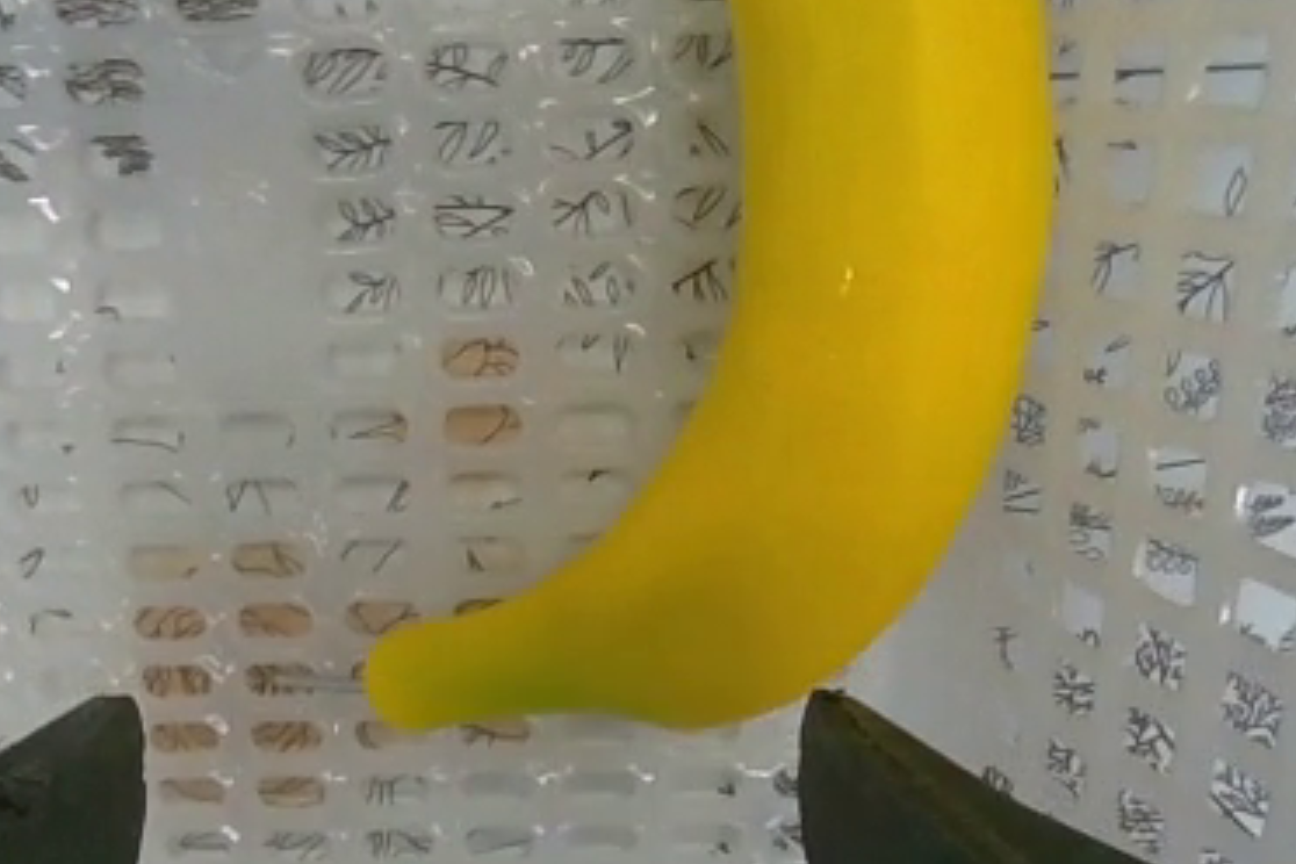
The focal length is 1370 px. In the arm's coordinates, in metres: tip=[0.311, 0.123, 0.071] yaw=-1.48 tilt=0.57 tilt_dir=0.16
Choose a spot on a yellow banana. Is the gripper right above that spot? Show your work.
Yellow banana: at (816, 486)
Going straight down, the gripper lands at: (484, 617)
Error right in the image: about 0.037 m
Error up in the image: about 0.026 m
Image right, in the arm's axes = (cos(yaw), sin(yaw)) = (cos(-1.48), sin(-1.48)) = (0.091, -0.996)
Image up, in the arm's axes = (-sin(yaw), cos(yaw)) = (0.996, 0.091)
Move = error right * image right + error up * image up = 0.037 * (0.091, -0.996) + 0.026 * (0.996, 0.091) = (0.029, -0.034) m
Target = tip + move = (0.311, 0.123) + (0.029, -0.034) = (0.340, 0.089) m
Length of the move = sqrt(0.029^2 + (-0.034)^2) = 0.045 m
Lined up (within 0.02 m)? 0.045 >= 0.02, so no
